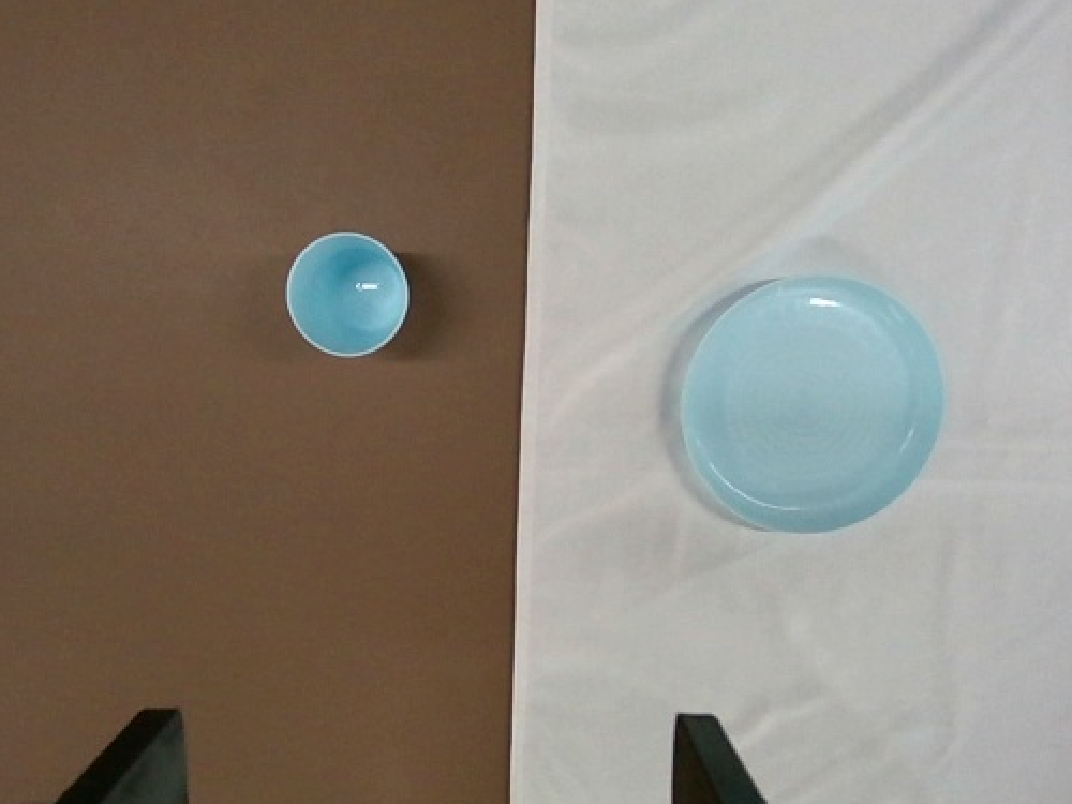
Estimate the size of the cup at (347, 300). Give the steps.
Physical size ≈ 8.4 cm
Edge pixels: (347, 232), (347, 356)
Apparent size = 356 - 232 = 124 px
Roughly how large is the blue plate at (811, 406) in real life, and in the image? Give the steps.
Physical size ≈ 18.9 cm
Edge pixels: (678, 405), (944, 405)
Apparent size = 944 - 678 = 266 px
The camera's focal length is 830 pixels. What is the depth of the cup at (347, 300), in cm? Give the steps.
Depth = focal length × physical size / apparent size = 830 × 8.4 / 124 = 56.2 cm
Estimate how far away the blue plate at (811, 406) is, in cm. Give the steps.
Depth = focal length × physical size / apparent size = 830 × 18.9 / 266 = 59.0 cm
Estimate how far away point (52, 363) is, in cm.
62.0
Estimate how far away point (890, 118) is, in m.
0.570
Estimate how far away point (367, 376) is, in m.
0.614
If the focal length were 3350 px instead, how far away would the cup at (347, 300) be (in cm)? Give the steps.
Depth = focal length × physical size / apparent size = 3350 × 8.4 / 124 = 226.9 cm
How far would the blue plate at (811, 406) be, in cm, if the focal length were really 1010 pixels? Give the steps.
Depth = focal length × physical size / apparent size = 1010 × 18.9 / 266 = 71.8 cm
